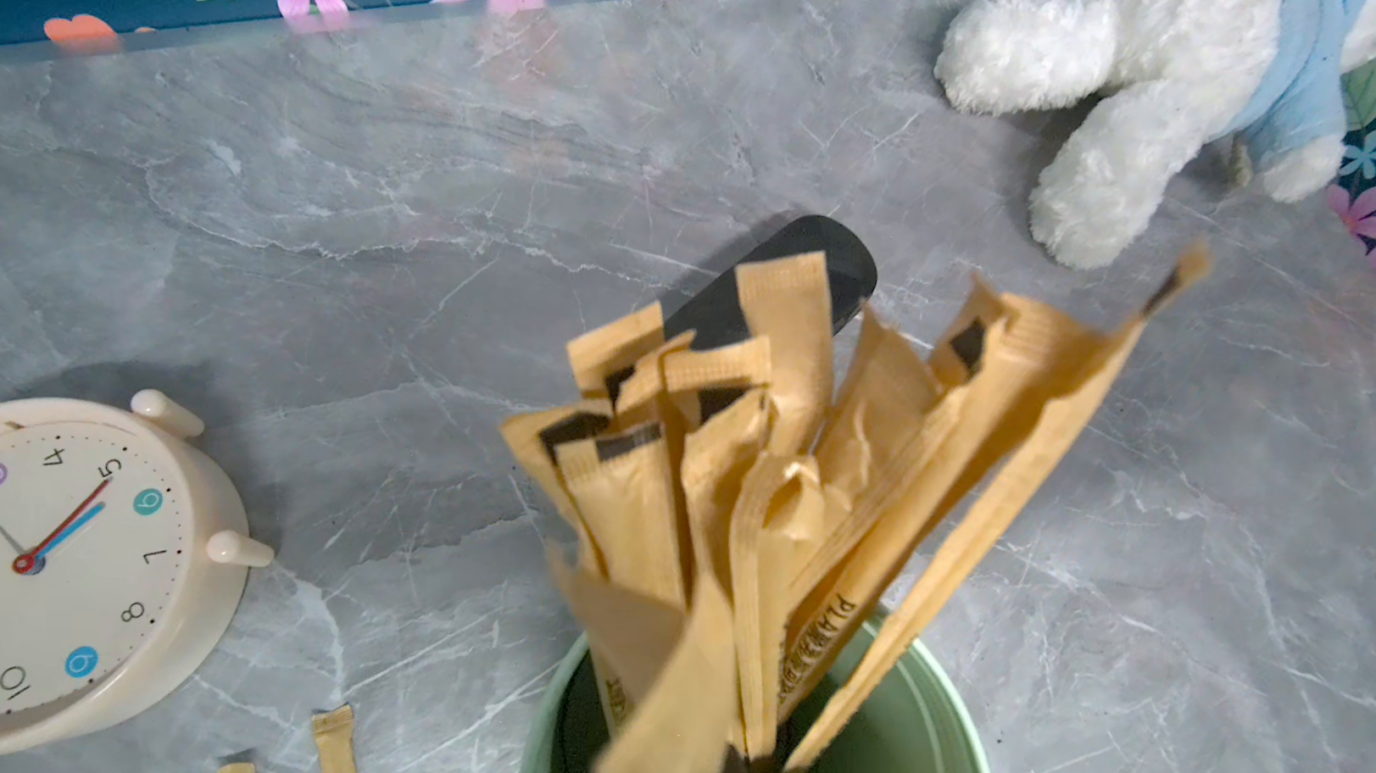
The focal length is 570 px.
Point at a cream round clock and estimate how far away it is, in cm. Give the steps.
Pixel: (82, 547)
Endpoints: (71, 400), (96, 729)
Size in pixels = √((96 − 71)² + (729 − 400)²) = 330 px
Real size ≈ 12.2 cm
Distance = focal length × real size ÷ size in pixels = 570 × 12.2 ÷ 330 = 21.1 cm
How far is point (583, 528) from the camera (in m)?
0.086
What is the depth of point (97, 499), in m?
0.229
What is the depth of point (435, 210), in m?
0.321
